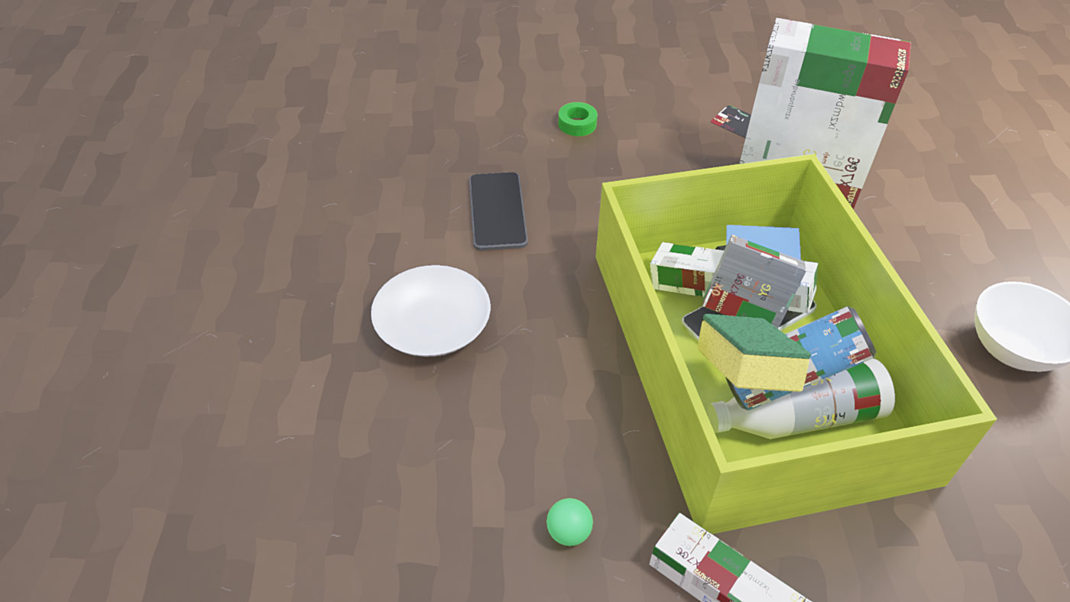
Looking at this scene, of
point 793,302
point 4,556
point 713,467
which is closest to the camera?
point 713,467

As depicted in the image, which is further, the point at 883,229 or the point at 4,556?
the point at 883,229

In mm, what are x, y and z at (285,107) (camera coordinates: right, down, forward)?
(-369, -287, 1242)

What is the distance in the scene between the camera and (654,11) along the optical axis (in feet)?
4.69

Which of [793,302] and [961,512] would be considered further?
[793,302]

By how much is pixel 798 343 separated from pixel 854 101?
1.211 feet

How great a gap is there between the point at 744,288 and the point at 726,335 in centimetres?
12.2

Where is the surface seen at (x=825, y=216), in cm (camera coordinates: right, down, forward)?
(33.7, -9.8, 97.4)

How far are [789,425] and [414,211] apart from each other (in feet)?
1.78

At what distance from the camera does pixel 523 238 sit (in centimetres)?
105.2

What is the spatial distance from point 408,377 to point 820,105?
0.58 meters

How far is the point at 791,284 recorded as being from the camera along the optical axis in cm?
87.1

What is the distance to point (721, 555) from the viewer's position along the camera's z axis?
74.5 cm

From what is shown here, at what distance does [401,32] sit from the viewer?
4.529 ft

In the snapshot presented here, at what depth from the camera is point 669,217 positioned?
100.7 centimetres

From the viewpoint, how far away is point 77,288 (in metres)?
1.00

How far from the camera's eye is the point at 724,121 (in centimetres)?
122.8
